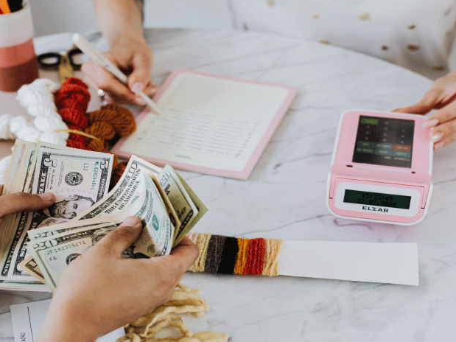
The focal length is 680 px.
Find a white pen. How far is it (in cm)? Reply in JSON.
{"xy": [109, 67], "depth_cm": 77.5}
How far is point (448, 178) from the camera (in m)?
0.688
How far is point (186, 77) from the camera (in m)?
0.840
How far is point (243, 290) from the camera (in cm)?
58.3
